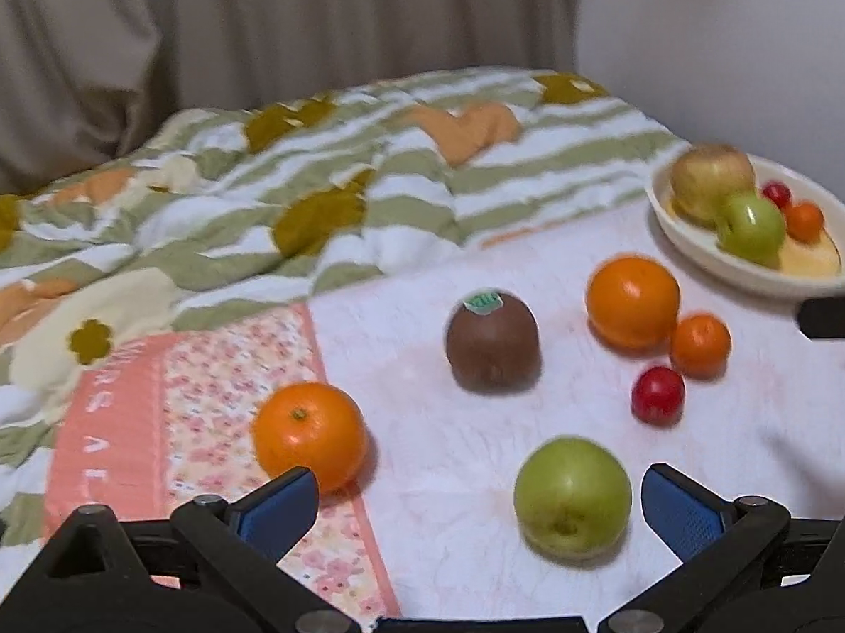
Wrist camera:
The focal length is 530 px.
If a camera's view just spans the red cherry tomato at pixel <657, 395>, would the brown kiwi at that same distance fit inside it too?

no

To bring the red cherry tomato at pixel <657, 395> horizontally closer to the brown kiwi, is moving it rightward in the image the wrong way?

yes

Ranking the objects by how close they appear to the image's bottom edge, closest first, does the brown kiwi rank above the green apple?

no

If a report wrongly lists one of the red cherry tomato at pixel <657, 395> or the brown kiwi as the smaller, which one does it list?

the brown kiwi

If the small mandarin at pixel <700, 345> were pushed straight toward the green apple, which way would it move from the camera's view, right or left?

left

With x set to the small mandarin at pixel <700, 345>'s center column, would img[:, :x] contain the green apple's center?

yes

